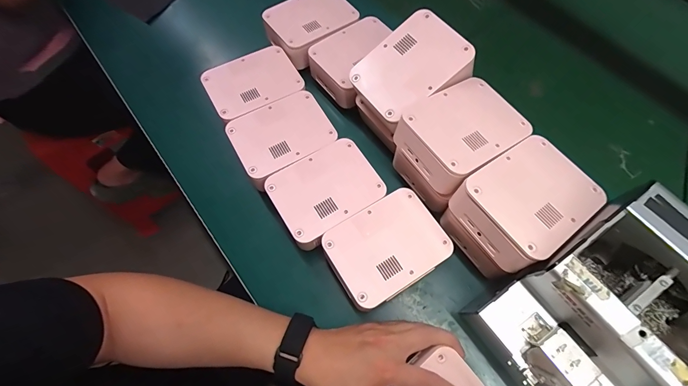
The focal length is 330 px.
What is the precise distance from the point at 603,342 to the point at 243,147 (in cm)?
43.2

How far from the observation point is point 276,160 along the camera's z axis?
0.424 m

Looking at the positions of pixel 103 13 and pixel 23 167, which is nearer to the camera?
pixel 103 13

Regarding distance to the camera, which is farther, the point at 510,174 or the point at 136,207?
the point at 136,207

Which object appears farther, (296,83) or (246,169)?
(296,83)

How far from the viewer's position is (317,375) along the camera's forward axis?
32.1cm

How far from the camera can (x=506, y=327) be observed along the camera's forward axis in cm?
31.0

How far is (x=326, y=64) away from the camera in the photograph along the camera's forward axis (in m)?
0.474

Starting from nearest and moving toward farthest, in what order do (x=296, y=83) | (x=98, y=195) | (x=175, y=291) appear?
(x=175, y=291) < (x=296, y=83) < (x=98, y=195)

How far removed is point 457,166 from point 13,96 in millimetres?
865

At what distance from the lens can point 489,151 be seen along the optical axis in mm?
341

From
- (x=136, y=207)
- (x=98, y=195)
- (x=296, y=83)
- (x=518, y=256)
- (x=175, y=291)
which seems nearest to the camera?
(x=518, y=256)

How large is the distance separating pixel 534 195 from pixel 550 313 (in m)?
0.112

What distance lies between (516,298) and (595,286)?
7.6 cm

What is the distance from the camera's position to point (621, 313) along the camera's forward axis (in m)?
0.244

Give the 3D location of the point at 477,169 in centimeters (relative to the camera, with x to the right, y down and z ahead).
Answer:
(13.2, -2.3, 32.6)

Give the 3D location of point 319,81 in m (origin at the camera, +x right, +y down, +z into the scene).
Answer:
(-0.036, -0.166, 0.496)

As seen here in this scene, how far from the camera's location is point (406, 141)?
0.368 m

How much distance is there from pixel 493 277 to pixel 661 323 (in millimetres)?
147

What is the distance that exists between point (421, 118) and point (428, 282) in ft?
0.649

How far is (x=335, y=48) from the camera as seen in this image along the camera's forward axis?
0.483m

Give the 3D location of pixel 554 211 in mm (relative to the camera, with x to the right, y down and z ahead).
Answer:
(200, 18, 312)

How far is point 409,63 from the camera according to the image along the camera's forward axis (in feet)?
1.306
